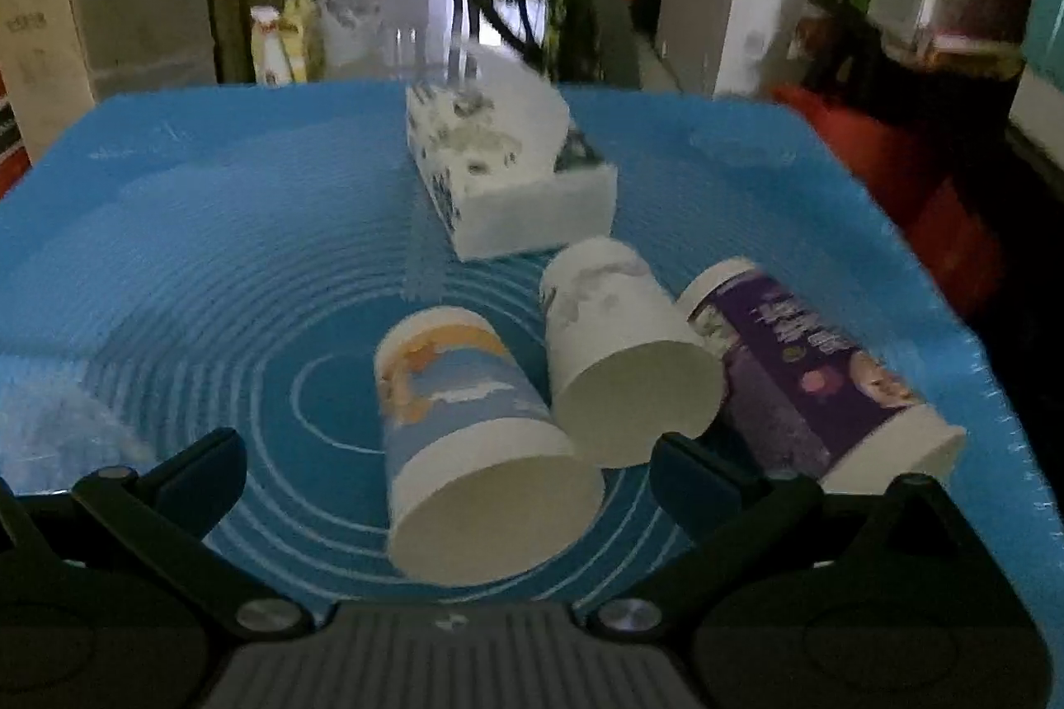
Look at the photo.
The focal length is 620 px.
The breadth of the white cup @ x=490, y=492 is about 6cm.
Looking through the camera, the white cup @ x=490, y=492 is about 17cm away.
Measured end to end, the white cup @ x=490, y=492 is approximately 9cm.
